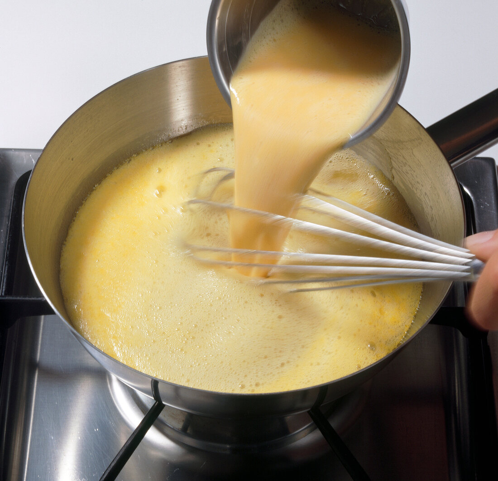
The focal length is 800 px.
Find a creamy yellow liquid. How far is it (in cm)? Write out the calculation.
Pixel: (217, 303)
Edges: (65, 243), (407, 328)
Span in the image = √((407 − 65)² + (328 − 243)²) = 352 px
Actual span ≈ 19.6 cm
Distance from the camera = focal length × actual span / span in the image = 800 × 19.6 / 352 = 44.5 cm
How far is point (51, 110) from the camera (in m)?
0.528
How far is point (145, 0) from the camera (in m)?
0.568
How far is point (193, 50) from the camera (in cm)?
55.4
